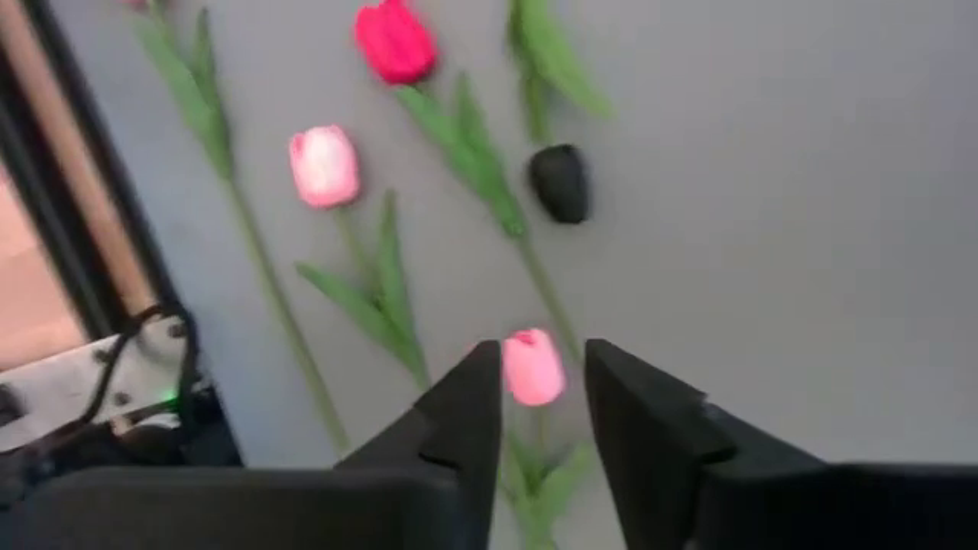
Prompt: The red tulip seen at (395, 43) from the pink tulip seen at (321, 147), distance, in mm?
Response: I get 70 mm.

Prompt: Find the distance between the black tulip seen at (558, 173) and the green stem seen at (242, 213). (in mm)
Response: About 194 mm.

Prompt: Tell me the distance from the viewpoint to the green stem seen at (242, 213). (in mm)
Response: Depth: 304 mm.

